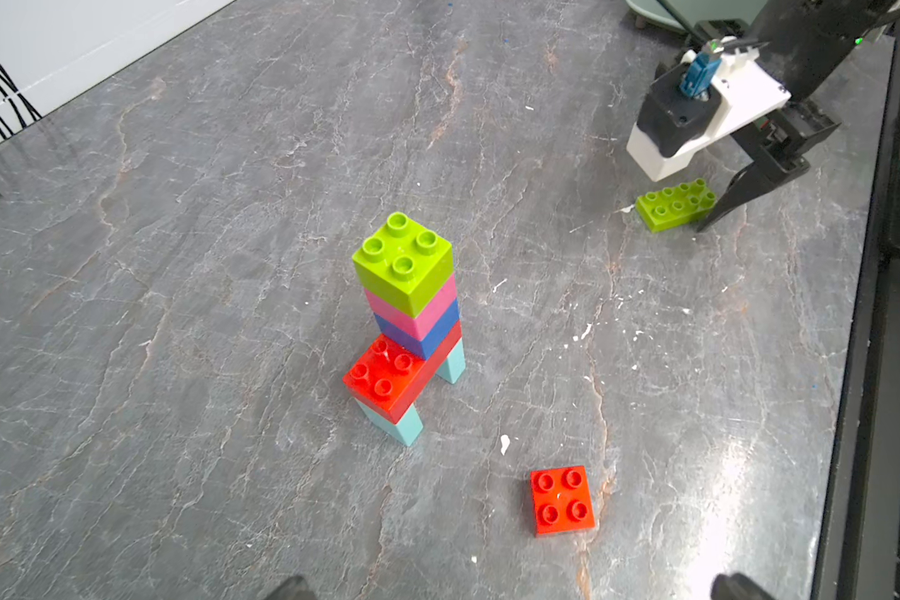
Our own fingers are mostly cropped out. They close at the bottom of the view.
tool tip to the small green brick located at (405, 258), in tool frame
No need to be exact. left 5 cm, up 4 cm, forward 12 cm
